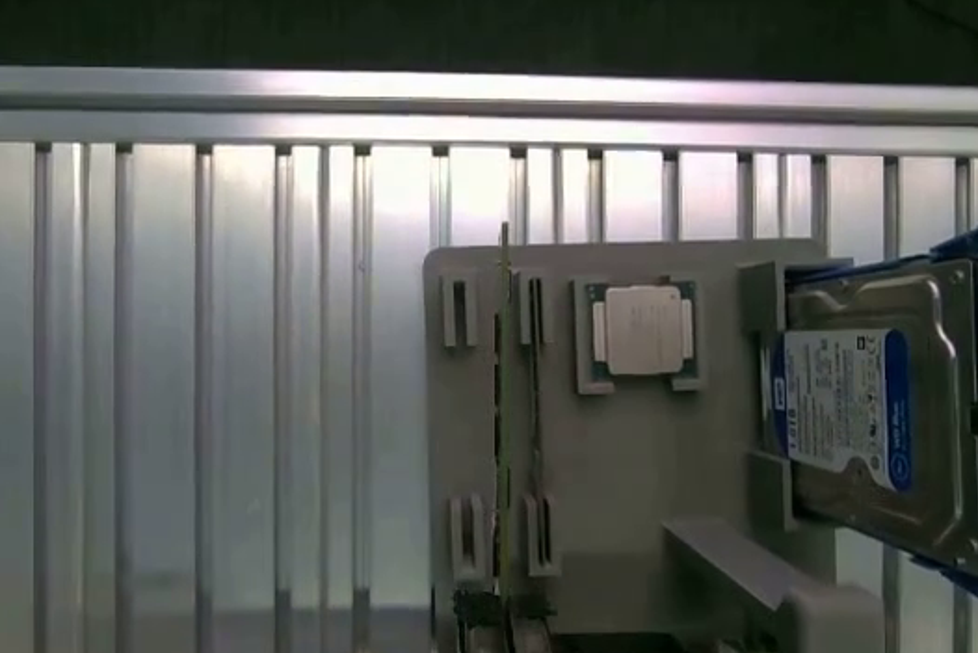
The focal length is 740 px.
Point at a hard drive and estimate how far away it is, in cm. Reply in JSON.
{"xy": [904, 399], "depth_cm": 25.6}
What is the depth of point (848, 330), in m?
0.288
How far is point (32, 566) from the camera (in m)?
0.361
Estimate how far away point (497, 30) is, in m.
1.231
